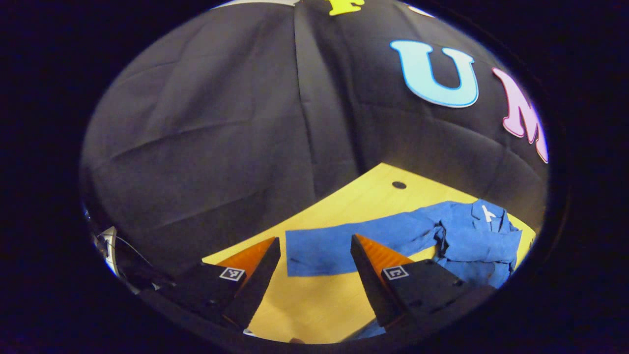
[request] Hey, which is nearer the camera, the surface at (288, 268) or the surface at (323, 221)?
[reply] The surface at (288, 268)
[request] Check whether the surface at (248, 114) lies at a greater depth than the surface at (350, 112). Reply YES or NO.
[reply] NO
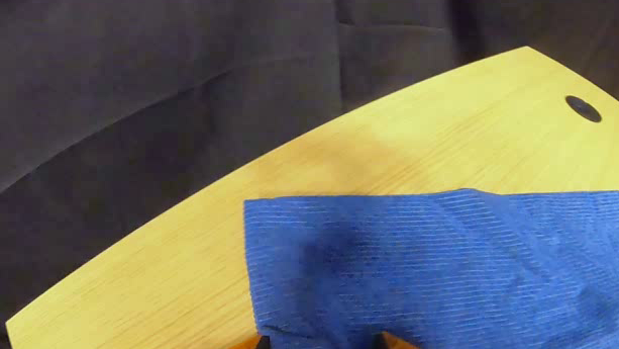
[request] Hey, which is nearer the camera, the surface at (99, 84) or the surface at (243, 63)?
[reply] The surface at (99, 84)
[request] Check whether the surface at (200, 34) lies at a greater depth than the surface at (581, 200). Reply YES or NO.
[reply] YES
